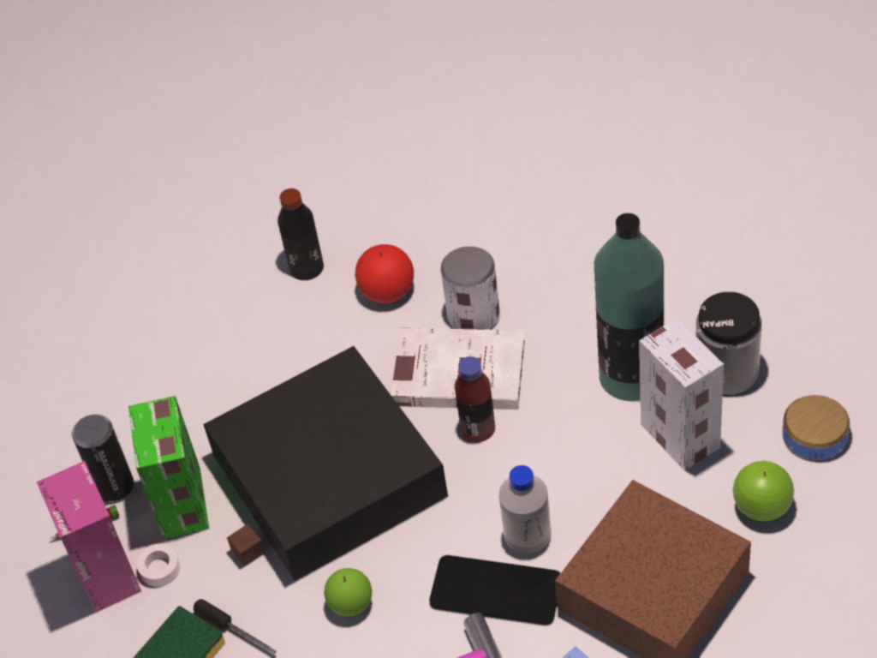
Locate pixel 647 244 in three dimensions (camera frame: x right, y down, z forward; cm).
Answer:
(25.8, -10.5, 230.8)

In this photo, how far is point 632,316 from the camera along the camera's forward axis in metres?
2.355

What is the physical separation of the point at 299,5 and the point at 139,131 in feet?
1.179

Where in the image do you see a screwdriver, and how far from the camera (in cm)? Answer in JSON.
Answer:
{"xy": [223, 620], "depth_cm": 232.1}

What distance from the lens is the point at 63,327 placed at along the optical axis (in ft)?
8.767

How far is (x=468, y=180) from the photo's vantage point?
277.7cm

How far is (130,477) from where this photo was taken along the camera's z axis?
246.6 centimetres

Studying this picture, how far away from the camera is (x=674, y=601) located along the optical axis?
7.284 feet

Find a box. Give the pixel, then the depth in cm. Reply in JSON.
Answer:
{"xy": [681, 393], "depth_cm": 229.9}

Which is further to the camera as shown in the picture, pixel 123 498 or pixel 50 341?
pixel 50 341

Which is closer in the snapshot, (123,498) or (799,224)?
(123,498)

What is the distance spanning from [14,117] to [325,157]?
1.707ft

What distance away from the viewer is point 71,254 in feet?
9.054

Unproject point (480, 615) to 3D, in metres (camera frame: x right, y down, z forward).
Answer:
(0.051, 0.352, 2.286)

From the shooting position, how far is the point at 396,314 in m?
2.628

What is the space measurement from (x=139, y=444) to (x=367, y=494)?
29.3 centimetres

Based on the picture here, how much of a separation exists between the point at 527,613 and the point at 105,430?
58.5cm

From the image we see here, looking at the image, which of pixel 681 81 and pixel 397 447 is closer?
pixel 397 447

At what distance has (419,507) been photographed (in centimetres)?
240.9
